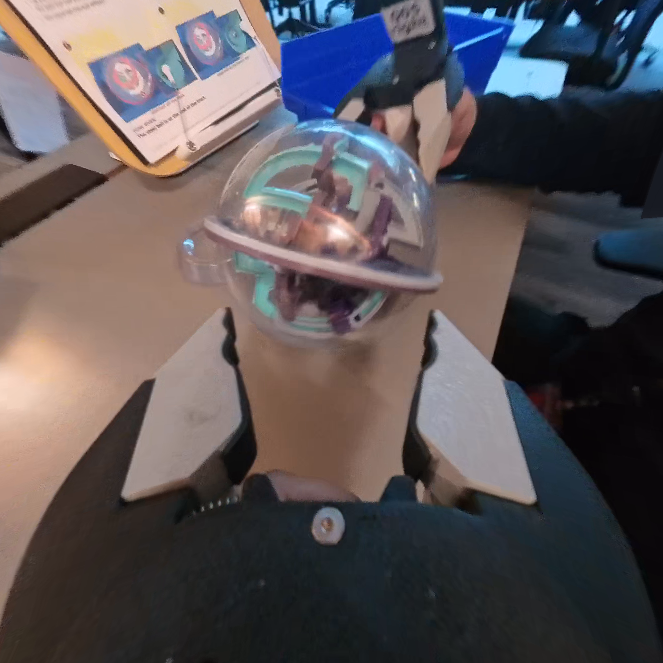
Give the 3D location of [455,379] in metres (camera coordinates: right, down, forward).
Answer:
(0.038, 0.015, 0.086)

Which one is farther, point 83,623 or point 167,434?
point 167,434

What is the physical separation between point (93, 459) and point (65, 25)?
1.520 ft

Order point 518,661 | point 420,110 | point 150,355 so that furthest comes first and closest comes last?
point 150,355
point 420,110
point 518,661

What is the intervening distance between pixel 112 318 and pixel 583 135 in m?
0.549

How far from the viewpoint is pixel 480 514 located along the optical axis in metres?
0.056

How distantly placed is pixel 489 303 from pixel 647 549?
23.6cm

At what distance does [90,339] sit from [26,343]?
0.210 ft

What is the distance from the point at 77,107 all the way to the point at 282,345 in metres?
0.347

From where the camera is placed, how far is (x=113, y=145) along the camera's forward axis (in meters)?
0.326

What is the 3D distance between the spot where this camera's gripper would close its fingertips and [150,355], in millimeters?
206

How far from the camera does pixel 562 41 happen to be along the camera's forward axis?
1.520 meters

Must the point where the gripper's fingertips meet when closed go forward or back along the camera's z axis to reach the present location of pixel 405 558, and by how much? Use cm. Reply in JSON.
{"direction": "back", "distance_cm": 10.7}

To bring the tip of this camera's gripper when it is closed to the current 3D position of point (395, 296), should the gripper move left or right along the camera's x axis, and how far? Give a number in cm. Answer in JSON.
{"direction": "right", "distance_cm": 3.4}

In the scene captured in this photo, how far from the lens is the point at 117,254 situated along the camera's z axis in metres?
0.339

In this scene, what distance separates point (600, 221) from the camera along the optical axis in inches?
56.10

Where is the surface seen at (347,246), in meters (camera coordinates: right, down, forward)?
(0.008, -0.041, 0.136)

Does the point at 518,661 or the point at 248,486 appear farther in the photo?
the point at 248,486

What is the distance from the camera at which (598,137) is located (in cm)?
31.1

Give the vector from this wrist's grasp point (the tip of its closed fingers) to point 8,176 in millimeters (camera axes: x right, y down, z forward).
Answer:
(-523, -236, 299)

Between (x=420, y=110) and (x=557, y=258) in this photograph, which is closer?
(x=420, y=110)

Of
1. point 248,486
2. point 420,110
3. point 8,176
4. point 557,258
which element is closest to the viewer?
point 248,486

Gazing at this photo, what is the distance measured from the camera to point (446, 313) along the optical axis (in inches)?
10.68

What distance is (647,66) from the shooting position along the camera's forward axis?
7.844 ft

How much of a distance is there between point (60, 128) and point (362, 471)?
262.9 cm

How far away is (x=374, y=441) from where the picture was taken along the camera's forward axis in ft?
0.698

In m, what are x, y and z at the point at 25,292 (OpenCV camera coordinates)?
(-0.344, -0.043, 0.312)
